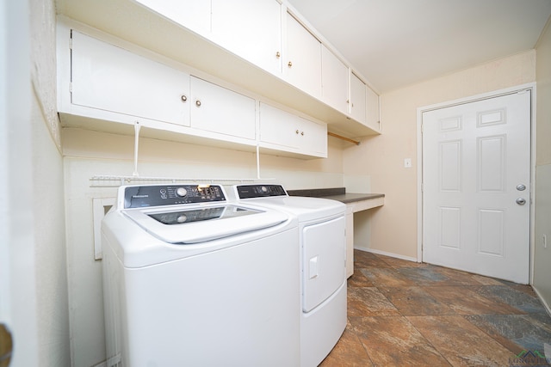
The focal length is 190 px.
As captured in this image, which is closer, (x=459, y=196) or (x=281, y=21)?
(x=281, y=21)

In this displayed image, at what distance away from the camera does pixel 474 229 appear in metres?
2.21

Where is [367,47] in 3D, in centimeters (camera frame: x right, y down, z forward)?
(89, -132, 186)

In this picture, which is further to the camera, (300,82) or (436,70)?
(436,70)

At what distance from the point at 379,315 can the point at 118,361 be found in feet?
5.49

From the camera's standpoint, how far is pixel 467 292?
5.99 ft

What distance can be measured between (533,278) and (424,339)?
1651mm

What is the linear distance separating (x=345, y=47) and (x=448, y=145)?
1737 mm

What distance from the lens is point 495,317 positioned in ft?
4.85

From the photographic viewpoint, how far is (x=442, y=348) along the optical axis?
1209 mm

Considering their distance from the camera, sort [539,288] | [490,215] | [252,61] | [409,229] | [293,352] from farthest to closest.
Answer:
[409,229], [490,215], [539,288], [252,61], [293,352]

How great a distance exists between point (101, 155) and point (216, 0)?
106cm

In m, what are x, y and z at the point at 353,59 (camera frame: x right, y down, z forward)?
(0.83, -1.33, 2.05)

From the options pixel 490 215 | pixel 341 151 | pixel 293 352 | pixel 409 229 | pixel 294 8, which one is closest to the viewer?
pixel 293 352

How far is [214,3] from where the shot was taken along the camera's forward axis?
3.31ft

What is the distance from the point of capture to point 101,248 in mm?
1049

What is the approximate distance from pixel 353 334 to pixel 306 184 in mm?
1533

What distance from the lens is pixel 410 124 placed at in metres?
2.60

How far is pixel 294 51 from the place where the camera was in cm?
146

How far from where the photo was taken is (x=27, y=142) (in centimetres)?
27

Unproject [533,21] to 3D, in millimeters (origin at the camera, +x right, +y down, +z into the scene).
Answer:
(2112, -1332, 1570)

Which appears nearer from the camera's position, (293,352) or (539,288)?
(293,352)

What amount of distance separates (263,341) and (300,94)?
1.56 m
